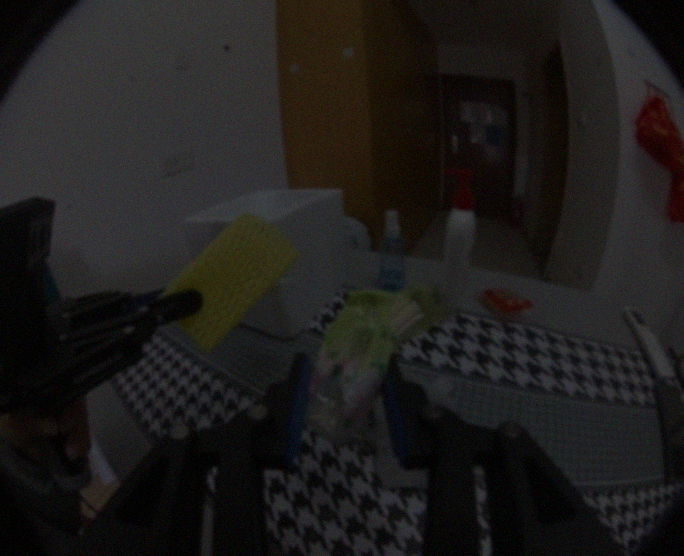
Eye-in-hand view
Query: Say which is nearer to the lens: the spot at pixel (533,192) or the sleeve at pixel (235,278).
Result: the sleeve at pixel (235,278)
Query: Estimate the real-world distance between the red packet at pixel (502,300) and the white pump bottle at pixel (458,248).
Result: 11.4 centimeters
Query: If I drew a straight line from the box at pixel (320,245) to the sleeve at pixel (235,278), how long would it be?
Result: 18.2 centimeters
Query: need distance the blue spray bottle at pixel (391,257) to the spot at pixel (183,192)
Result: 107.3 centimeters
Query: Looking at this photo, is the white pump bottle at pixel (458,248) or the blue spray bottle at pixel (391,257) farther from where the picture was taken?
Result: the blue spray bottle
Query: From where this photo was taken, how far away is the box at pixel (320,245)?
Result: 36.0 centimeters
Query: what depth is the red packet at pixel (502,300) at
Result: 34.2 centimeters
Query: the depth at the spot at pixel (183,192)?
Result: 102.3 centimeters
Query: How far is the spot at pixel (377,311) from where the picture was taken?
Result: 12.6 centimeters
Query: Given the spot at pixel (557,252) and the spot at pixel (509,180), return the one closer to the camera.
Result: the spot at pixel (557,252)
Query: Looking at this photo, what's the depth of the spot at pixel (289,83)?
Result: 128.3 centimeters
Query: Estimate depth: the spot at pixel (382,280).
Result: 43.1 centimeters
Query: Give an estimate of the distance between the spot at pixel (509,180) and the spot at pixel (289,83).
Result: 305.7 centimeters
